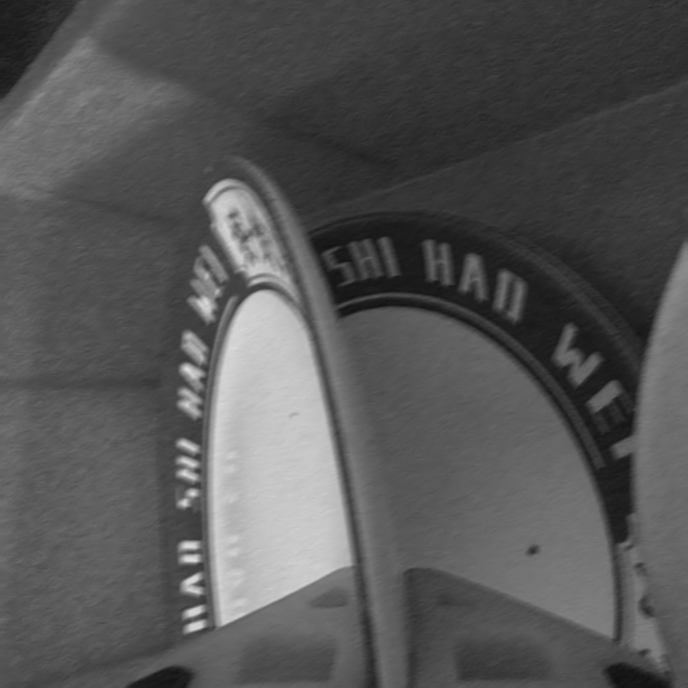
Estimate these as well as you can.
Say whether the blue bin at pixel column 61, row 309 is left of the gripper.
yes

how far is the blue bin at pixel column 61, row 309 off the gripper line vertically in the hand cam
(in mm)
up by 6 mm

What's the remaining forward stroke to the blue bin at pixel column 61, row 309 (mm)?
about 113 mm

